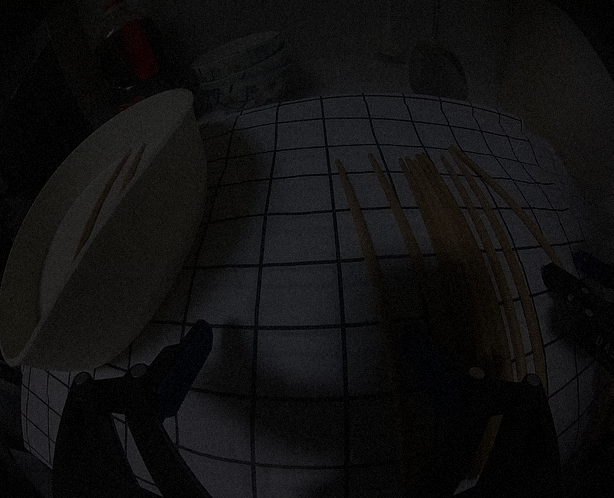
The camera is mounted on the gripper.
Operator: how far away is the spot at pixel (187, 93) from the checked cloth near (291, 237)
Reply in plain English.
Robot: Measured in 3D, the distance from the checked cloth near (291, 237) to the spot at pixel (187, 93) is 143 millimetres.
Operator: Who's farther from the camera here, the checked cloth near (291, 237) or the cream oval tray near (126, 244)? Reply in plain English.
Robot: When the checked cloth near (291, 237) and the cream oval tray near (126, 244) are compared by camera distance, the farther is the checked cloth.
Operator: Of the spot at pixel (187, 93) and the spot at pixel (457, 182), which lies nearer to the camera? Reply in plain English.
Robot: From the camera's viewpoint, the closer of the spot at pixel (187, 93) and the spot at pixel (457, 182) is the spot at pixel (187, 93).
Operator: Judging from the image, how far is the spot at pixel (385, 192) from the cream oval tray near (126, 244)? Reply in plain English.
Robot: The segment joining the spot at pixel (385, 192) and the cream oval tray near (126, 244) has a length of 164 millimetres.
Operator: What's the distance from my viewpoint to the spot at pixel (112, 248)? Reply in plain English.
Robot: Looking through the camera, the spot at pixel (112, 248) is about 74 millimetres away.
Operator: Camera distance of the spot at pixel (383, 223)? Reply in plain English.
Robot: The spot at pixel (383, 223) lies at roughly 150 millimetres from the camera.
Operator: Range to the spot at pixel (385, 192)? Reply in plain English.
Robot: Measured from the camera, the spot at pixel (385, 192) is 162 millimetres away.
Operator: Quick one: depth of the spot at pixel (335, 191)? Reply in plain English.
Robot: Seen from the camera, the spot at pixel (335, 191) lies at a depth of 169 millimetres.
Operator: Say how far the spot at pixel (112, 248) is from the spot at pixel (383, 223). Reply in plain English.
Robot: The distance of the spot at pixel (112, 248) from the spot at pixel (383, 223) is about 154 millimetres.
